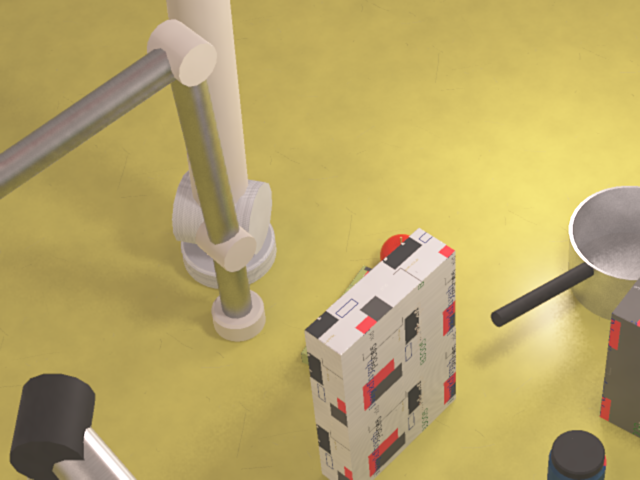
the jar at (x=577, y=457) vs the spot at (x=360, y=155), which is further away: The spot at (x=360, y=155).
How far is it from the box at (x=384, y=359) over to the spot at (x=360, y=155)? 0.60 m.
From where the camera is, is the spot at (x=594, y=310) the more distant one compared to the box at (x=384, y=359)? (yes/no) Yes.
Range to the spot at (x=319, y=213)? 2.26 m.
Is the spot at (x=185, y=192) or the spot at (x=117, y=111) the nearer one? The spot at (x=117, y=111).
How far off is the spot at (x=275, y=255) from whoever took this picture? 2.20 m.
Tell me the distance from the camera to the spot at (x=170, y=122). 2.41 m.
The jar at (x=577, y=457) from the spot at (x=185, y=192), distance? 0.66 m.
